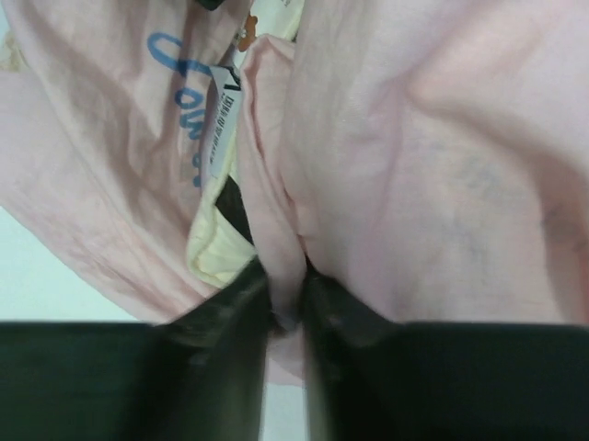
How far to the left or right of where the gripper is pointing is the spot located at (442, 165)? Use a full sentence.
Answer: The side offset from the fingertips to the spot located at (442, 165) works out to 2.2 in right.
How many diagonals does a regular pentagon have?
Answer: A regular pentagon has five diagonals.
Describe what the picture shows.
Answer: A gripper with dark jaws is at a fold of crumpled pale pink cloth with blue lettering, with a cream-coloured item and a barcode label among the folds, on a pale surface.
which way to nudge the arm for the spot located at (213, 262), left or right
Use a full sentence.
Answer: Horizontally, the spot located at (213, 262) is offset from the gripper to the left.
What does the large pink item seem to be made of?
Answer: Soft fabric
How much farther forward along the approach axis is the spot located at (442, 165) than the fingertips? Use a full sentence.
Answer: Projected onto the approach axis, the distance from the fingertips to the spot located at (442, 165) comes to 0.7 in.
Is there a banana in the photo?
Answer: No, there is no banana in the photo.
